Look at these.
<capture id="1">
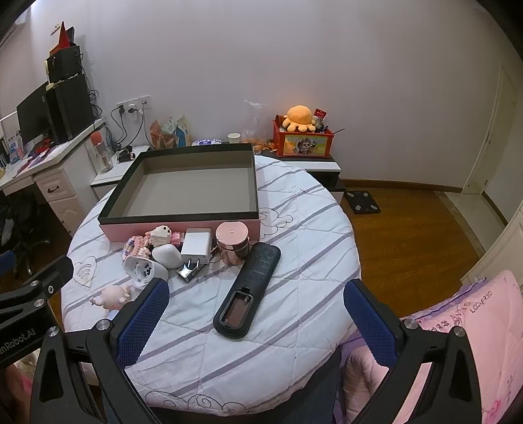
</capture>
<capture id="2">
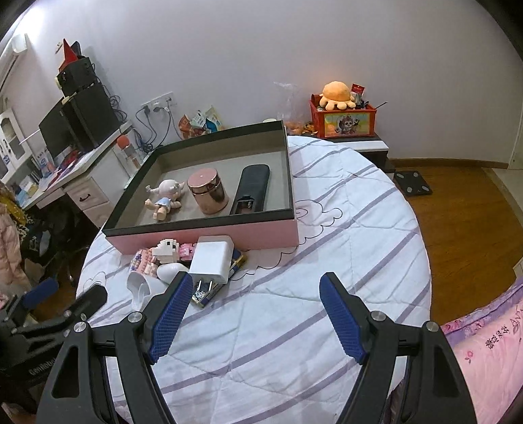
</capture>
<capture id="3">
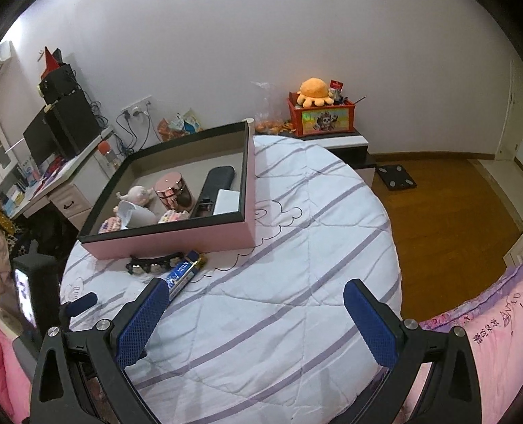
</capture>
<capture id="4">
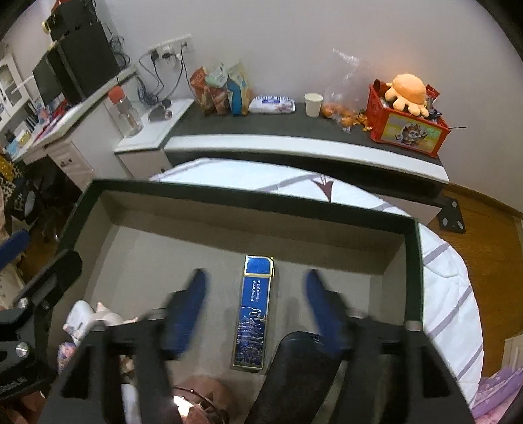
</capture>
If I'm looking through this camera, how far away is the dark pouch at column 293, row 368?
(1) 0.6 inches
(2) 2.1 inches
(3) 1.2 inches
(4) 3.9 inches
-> 4
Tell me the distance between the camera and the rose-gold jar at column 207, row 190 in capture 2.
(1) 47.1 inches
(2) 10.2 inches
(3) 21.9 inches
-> 2
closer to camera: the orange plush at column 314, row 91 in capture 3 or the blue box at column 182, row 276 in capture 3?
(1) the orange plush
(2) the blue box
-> 2
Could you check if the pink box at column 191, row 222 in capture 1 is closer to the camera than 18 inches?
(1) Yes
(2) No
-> 1
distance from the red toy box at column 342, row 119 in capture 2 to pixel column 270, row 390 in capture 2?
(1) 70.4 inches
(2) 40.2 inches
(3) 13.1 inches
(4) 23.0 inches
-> 2
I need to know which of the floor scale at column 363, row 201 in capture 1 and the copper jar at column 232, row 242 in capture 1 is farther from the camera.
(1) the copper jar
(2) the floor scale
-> 2
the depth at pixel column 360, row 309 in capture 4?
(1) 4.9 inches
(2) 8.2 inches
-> 1
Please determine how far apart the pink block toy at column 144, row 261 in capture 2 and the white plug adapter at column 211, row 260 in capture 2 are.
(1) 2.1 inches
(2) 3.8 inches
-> 2
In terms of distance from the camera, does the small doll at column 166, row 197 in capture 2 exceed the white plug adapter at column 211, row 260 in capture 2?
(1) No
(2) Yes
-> 2
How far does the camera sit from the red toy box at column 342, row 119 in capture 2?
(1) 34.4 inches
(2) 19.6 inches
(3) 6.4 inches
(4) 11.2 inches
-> 1
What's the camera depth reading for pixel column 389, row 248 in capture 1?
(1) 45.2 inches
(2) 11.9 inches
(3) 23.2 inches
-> 1
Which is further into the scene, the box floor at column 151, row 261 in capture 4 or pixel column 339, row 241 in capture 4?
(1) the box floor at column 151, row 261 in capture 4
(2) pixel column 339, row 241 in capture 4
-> 1
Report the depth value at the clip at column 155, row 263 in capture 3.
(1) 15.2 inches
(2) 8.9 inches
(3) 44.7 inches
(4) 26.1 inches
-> 2
